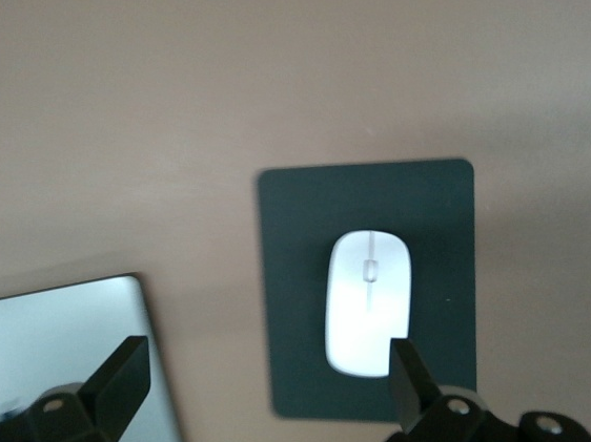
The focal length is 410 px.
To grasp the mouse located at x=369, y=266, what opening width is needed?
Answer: 2.3 inches.
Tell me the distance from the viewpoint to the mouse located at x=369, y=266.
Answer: 11.0 inches.
